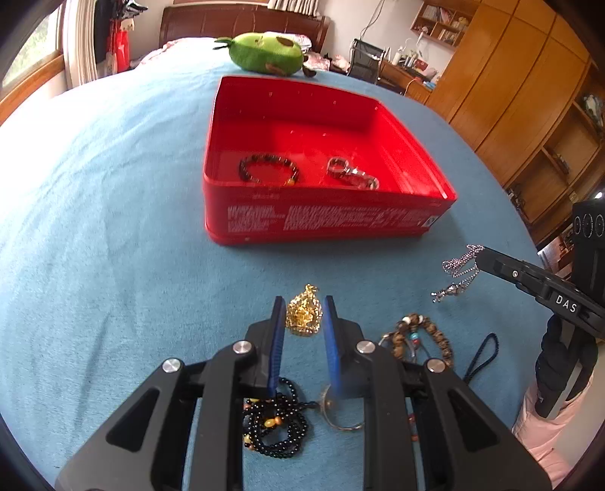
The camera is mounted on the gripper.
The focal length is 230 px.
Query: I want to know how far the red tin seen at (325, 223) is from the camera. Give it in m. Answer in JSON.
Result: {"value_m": 0.191}
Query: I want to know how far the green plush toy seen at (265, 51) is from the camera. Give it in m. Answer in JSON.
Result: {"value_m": 0.372}
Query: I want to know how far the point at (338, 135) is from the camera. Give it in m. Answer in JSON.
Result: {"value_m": 0.332}
